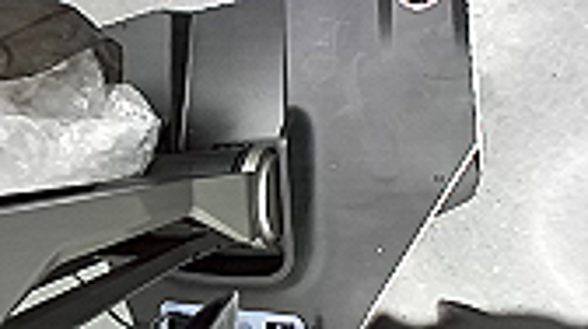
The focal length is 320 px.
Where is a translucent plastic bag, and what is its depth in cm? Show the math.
Position in the image: (82, 124)
Endpoints: (66, 61), (83, 178)
Apparent span = √((83 - 66)² + (178 - 61)²) = 118 px
Real span ≈ 12.0 cm
Depth = focal length × real span / apparent span = 320 × 12.0 / 118 = 32.5 cm
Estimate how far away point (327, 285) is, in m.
0.384
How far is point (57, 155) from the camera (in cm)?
30.2
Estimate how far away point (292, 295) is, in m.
0.393
